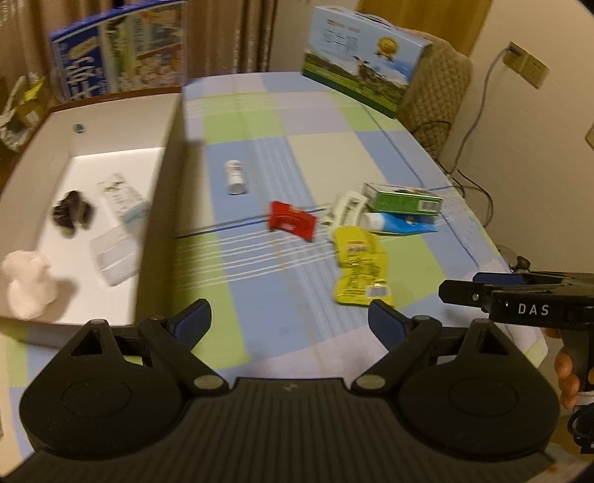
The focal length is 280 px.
closer: the bench at x=283, y=142 or the shallow cardboard box at x=163, y=207:
shallow cardboard box
depth at the red sachet at x=291, y=221 (centimeters):
35.2
the spot at pixel x=291, y=368 camera range (centimeters):
26.2
the small white bottle at x=236, y=176 depth estimate (centimeters):
36.9
